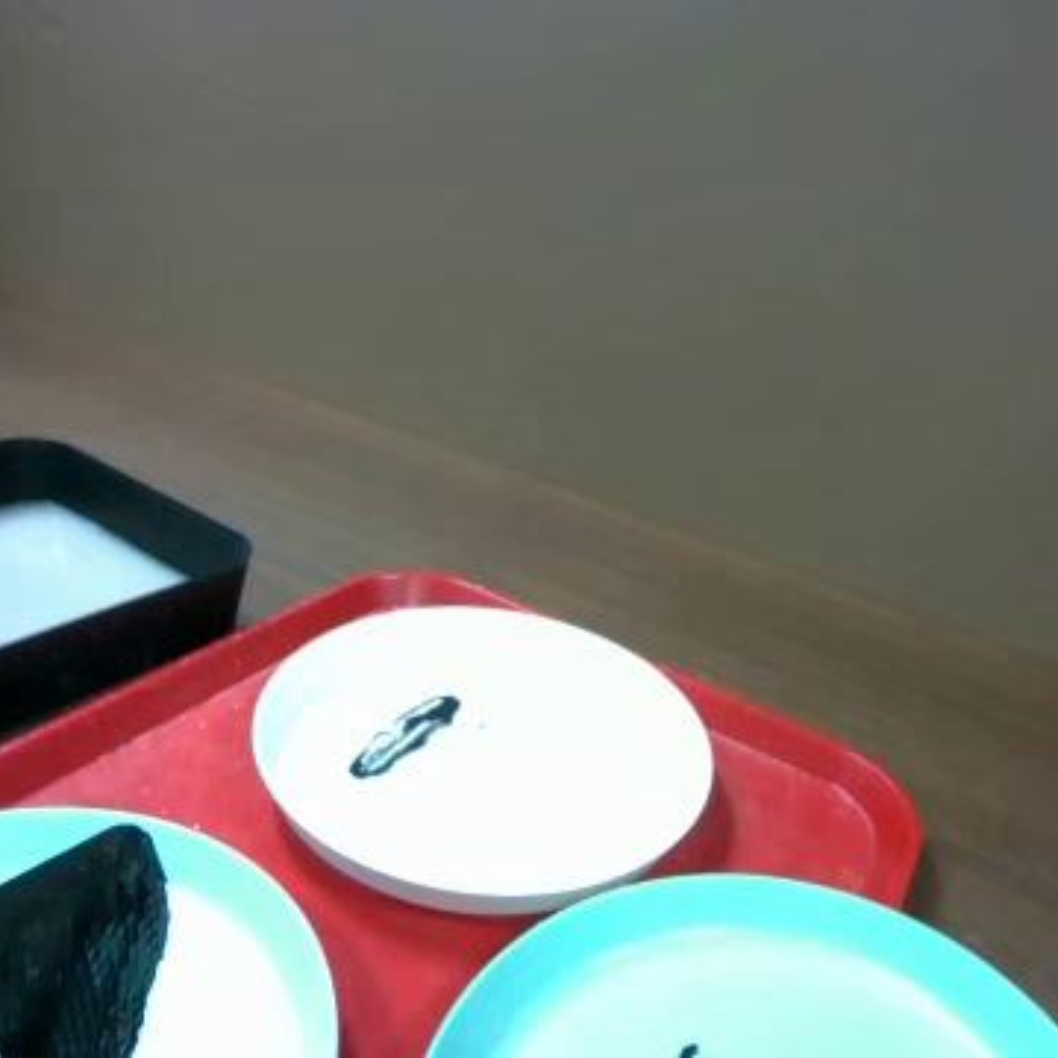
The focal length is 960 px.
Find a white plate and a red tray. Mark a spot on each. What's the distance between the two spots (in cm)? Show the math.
White plate: at (480, 762), depth ≈ 39.6 cm
Red tray: at (824, 809), depth ≈ 41.4 cm
Gap across the image ≈ 14.9 cm
Depth gap = 41.4 - 39.6 = 1.8 cm
Straight-line distance = sqrt(gap across the image^2 + depth gap^2) = sqrt(14.9^2 + 1.8^2) = 15.0 cm
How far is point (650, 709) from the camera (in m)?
0.43
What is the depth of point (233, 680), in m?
0.41
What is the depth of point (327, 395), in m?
0.75
